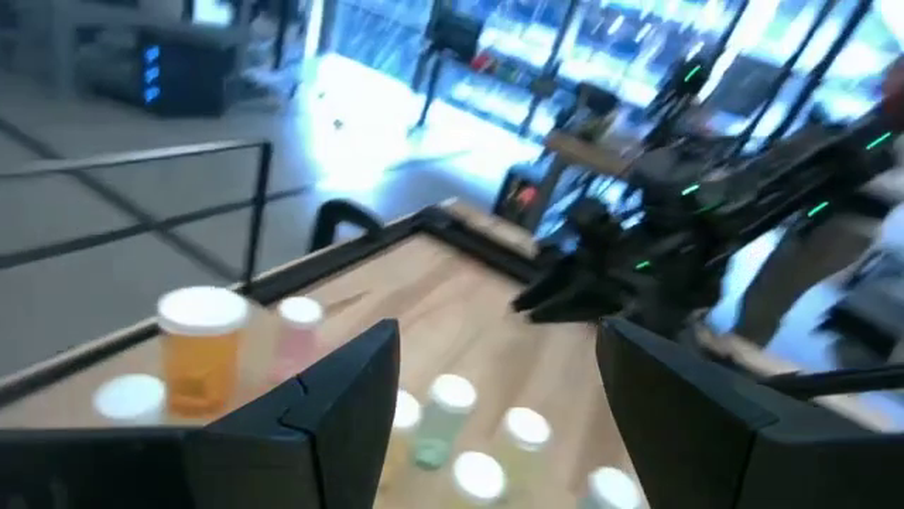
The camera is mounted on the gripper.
### Do you need to move left to be aligned with the white cap at pixel [199, 310]?
Yes

### tcp to the small pink bottle along the approach axis, how far
Tell me briefly.
173 millimetres along the approach axis.

### How far should I advance the hand so its fingertips are level with the white cap at pixel [199, 310]? Answer in a sentence.
I'd say 137 millimetres.

### What's the horizontal offset of the small pink bottle from the tool tip in this view? Answer in a sentence.
My estimate is 113 millimetres to the left.

